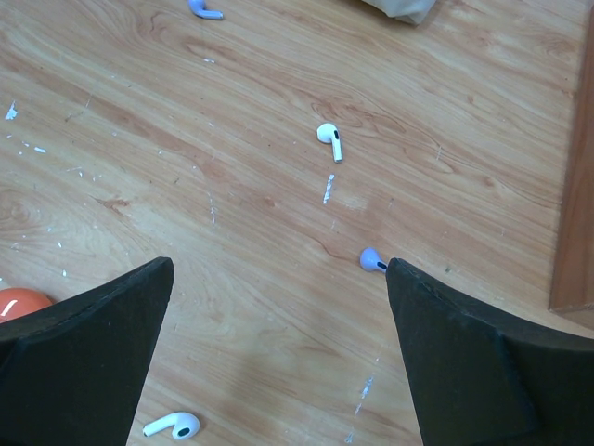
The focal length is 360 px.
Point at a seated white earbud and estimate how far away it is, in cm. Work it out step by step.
Pixel: (187, 425)
Endpoints: (145, 426), (200, 426)
Size in the image = 200 - 145 = 55 px
Physical size ≈ 3.3 cm
Distance from the camera = focal length · physical size / size in the image = 360 · 3.3 / 55 = 21.6 cm
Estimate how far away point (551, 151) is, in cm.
31.6
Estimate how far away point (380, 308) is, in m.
0.253
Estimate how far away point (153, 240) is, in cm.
25.3
